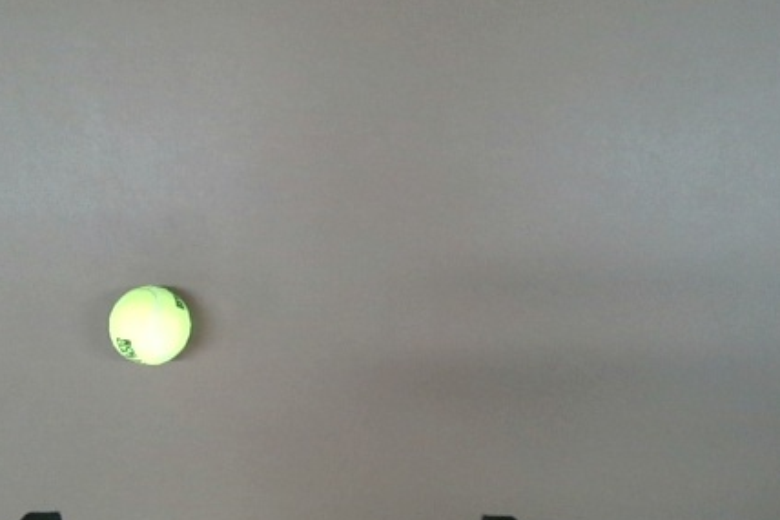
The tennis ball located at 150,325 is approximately 2.6 inches in width.
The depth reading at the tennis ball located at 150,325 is 23.3 inches.
